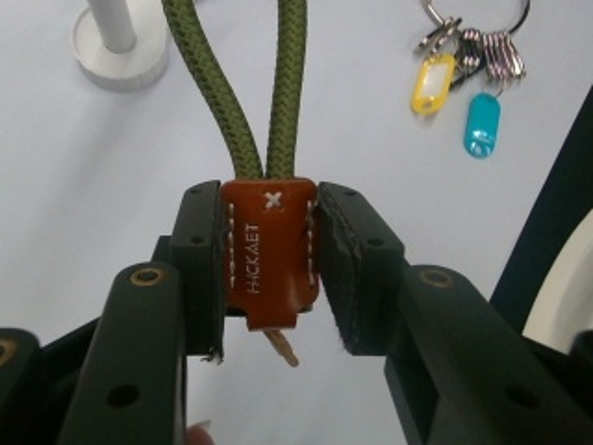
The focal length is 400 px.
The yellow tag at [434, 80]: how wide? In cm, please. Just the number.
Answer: 2.1
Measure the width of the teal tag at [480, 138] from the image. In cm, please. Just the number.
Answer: 2.2
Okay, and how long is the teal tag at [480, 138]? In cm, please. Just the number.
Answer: 4.5
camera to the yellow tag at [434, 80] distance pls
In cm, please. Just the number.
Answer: 27.2
